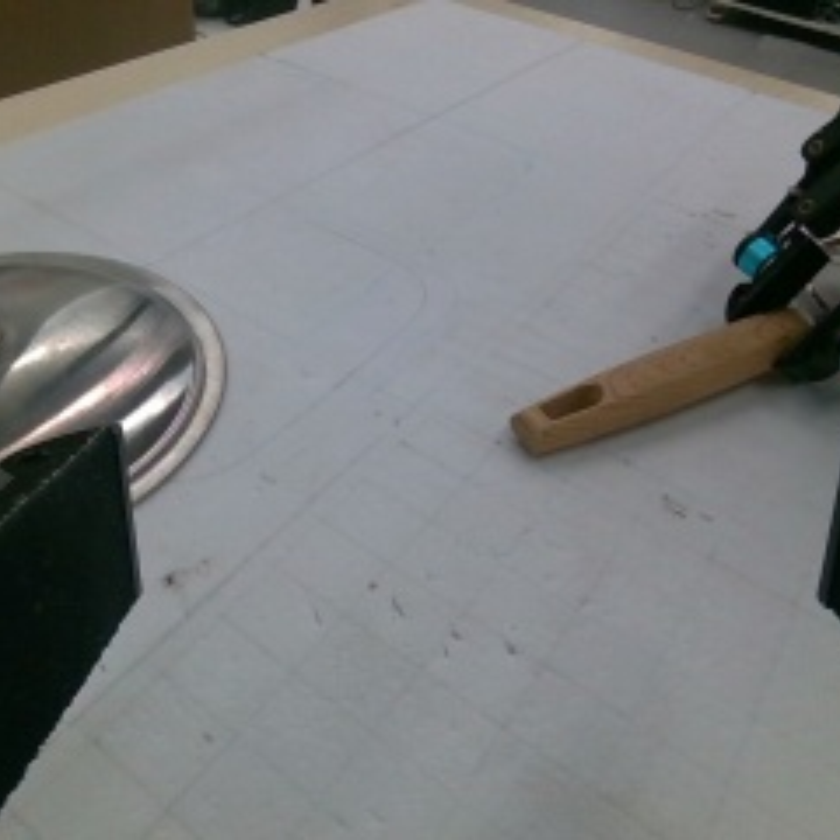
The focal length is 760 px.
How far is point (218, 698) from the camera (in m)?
0.17
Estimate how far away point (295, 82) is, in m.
0.44
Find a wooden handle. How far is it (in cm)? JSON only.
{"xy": [719, 358], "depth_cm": 25.5}
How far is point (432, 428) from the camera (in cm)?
24.5
